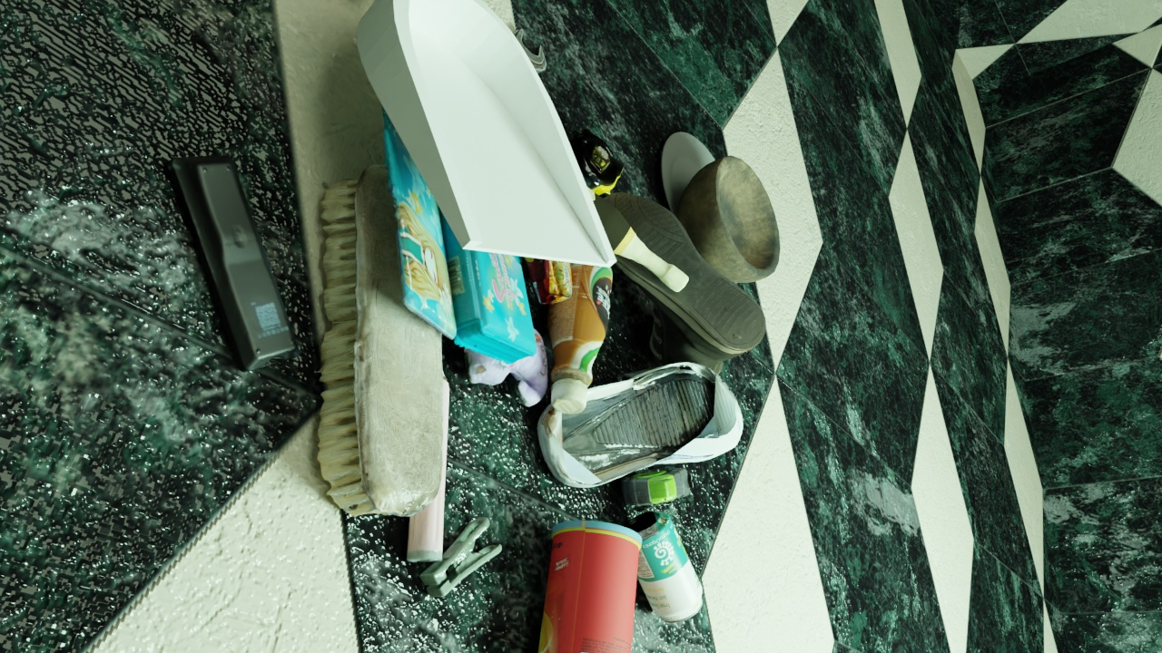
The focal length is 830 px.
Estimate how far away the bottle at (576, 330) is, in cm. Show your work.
Edge pixels: (583, 265), (569, 415)
True size parallel to the image plane: about 14.4 cm
Apparent size = sqrt((583 - 569)^2 + (415 - 265)^2) = 151 px
Depth = focal length * true size / apparent size = 830 * 14.4 / 151 = 79.2 cm
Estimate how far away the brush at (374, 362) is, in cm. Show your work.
Edge pixels: (385, 168), (383, 515)
True size parallel to the image plane: about 26.1 cm
Apparent size = sqrt((385 - 383)^2 + (515 - 168)^2) = 347 px
Depth = focal length * true size / apparent size = 830 * 26.1 / 347 = 62.4 cm
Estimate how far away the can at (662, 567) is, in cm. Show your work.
Edge pixels: (639, 515), (686, 619)
True size parallel to the image plane: about 11.3 cm
Apparent size = sqrt((686 - 639)^2 + (619 - 515)^2) = 114 px
Depth = focal length * true size / apparent size = 830 * 11.3 / 114 = 82.3 cm
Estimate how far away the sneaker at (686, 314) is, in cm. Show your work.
Edge pixels: (595, 200), (741, 353)
True size parallel to the image plane: about 23.6 cm
Apparent size = sqrt((741 - 595)^2 + (353 - 200)^2) = 211 px
Depth = focal length * true size / apparent size = 830 * 23.6 / 211 = 92.8 cm
